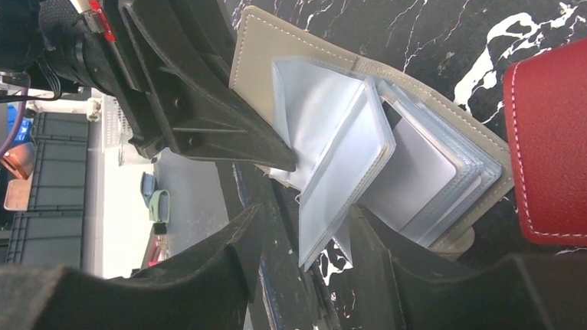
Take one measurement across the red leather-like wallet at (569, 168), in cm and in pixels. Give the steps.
True size ≈ 6.7 cm
Opposite edges: (569, 45), (569, 244)
Size in the image = 244 − 45 = 199 px
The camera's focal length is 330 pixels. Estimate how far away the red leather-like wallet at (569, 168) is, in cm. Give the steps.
Depth = focal length × true size / size in the image = 330 × 6.7 / 199 = 11.1 cm
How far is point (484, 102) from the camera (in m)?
0.164
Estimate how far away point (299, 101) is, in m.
0.173
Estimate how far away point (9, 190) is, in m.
2.049
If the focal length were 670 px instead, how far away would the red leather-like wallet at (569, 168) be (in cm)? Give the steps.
Depth = focal length × true size / size in the image = 670 × 6.7 / 199 = 22.6 cm
